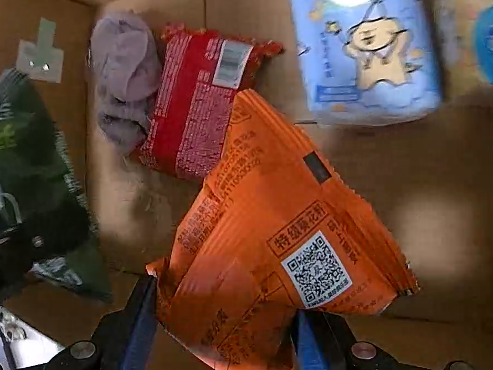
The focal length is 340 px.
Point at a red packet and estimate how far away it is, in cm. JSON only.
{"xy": [195, 102], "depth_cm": 20.2}
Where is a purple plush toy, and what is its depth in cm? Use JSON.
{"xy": [126, 81], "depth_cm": 19.8}
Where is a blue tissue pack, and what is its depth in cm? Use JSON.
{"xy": [364, 41], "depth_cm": 15.4}
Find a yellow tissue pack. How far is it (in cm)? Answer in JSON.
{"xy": [484, 3], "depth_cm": 9.5}
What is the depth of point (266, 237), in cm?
8.9
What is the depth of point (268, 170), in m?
0.091
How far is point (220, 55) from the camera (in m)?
0.196
